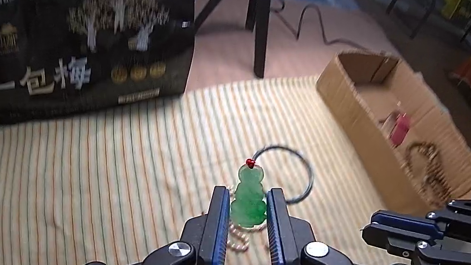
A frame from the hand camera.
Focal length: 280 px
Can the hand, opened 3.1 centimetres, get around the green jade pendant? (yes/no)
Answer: yes
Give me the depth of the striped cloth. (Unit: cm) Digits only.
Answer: 17.8
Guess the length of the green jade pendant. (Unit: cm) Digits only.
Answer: 3.1
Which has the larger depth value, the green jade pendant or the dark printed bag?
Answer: dark printed bag
